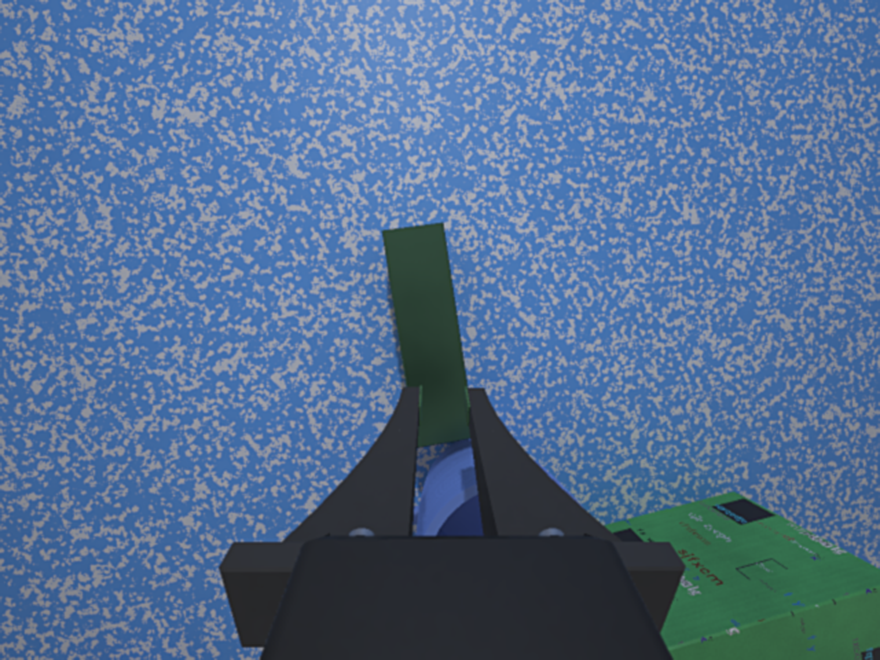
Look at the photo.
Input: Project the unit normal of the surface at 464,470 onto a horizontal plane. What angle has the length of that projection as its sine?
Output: 88 degrees.
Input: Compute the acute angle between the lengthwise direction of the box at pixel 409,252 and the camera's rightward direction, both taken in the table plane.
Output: 81 degrees.
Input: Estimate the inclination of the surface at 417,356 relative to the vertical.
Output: 90 degrees.
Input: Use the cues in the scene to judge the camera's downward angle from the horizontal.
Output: 85 degrees.
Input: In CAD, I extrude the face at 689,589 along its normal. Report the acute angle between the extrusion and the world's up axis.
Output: 90 degrees.
